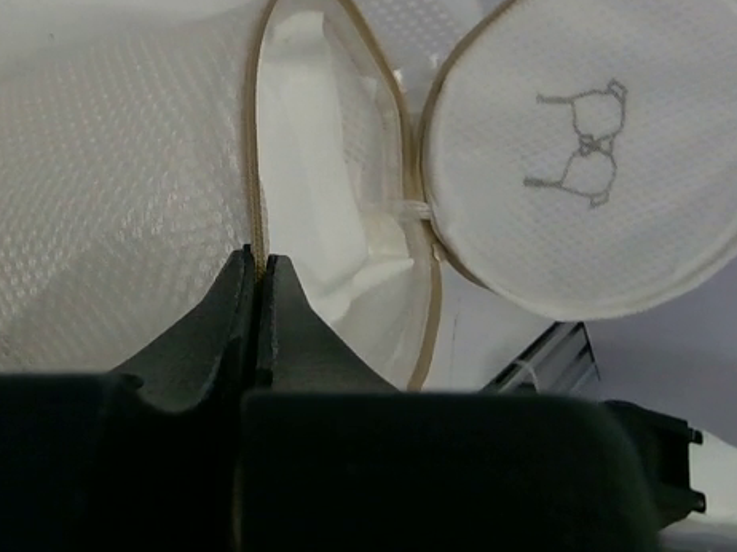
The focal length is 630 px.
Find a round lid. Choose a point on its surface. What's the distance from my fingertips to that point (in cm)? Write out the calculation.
Where the fingertips would meet: at (264, 265), depth ≈ 14.9 cm
Round lid: at (608, 145), depth ≈ 26.5 cm
Ahead = object depth - fingertip depth = 26.5 - 14.9 = 11.6 cm
Right of the fingertips ≈ 14.2 cm
Down from the fingertips ≈ -3.7 cm
Distance = sqrt(ahead^2 + right^2 + down^2) = sqrt(11.6^2 + 14.2^2 + (-3.7)^2) = 18.7 cm
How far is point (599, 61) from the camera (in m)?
0.259
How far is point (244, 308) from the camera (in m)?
0.106
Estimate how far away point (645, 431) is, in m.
0.447
